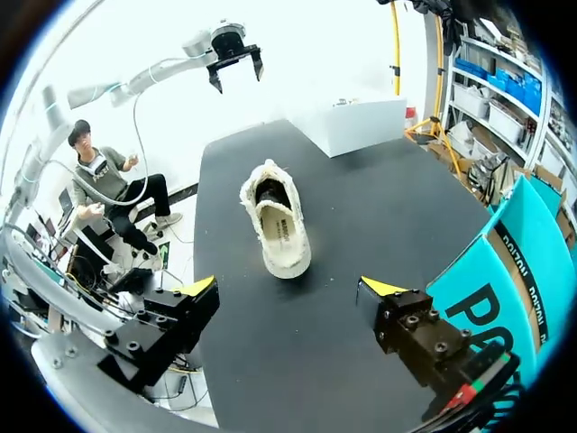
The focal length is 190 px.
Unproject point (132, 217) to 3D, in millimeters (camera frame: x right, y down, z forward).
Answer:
(-1311, 26, 1177)

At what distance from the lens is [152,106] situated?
1.061 metres

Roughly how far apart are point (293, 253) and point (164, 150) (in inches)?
67.20

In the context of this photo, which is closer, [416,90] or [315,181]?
[315,181]

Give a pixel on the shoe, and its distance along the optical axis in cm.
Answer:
[275, 225], 32.9 cm

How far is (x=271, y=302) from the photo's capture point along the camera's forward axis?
0.270m

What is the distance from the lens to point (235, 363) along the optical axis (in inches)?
8.23

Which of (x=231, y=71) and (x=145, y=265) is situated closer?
(x=231, y=71)

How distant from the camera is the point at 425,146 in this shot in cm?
158.1

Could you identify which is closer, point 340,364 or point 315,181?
point 340,364

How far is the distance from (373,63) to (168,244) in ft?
8.012

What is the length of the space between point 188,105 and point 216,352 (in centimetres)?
160.9

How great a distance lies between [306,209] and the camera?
1.260ft

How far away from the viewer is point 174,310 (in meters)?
0.061

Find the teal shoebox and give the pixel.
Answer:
(505, 298)

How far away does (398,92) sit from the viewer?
1.049 metres

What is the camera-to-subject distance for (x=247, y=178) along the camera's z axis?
19.38 inches

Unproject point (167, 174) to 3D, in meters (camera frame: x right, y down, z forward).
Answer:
(-1.198, -0.394, 1.553)

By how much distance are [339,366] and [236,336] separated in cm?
15.7
